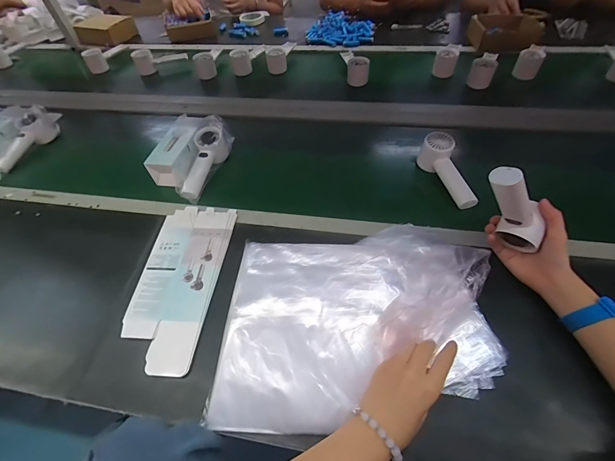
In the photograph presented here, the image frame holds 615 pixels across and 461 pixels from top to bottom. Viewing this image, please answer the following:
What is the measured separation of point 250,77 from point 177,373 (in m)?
0.825

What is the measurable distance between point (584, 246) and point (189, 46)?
46.21 inches

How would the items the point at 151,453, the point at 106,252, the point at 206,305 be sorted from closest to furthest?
the point at 151,453 < the point at 206,305 < the point at 106,252

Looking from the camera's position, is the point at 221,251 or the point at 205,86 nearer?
the point at 221,251

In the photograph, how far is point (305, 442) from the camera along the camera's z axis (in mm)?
356

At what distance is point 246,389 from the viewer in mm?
375

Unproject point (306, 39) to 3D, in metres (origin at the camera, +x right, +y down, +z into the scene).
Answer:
(-0.002, -0.611, 0.975)

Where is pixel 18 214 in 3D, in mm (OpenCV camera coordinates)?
(-555, -30, 588)

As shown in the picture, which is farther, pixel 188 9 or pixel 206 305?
pixel 188 9

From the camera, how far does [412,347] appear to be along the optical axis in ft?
1.171

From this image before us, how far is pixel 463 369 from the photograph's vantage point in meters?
0.386

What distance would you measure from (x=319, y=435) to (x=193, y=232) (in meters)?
0.358

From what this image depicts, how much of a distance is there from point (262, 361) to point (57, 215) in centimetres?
51.1

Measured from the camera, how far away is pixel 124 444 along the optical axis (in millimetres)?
290

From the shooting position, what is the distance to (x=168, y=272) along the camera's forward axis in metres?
0.485

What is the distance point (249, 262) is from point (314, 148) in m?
0.362

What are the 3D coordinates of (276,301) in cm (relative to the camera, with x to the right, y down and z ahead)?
(-4.3, 9.8, 42.0)

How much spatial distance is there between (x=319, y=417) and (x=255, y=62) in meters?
0.903

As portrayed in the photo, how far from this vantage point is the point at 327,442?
314mm

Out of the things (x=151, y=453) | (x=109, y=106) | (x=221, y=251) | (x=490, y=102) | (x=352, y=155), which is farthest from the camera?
(x=490, y=102)

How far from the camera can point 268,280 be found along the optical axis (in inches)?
17.78

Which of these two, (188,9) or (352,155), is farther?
(188,9)

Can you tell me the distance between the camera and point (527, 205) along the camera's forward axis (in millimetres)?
380
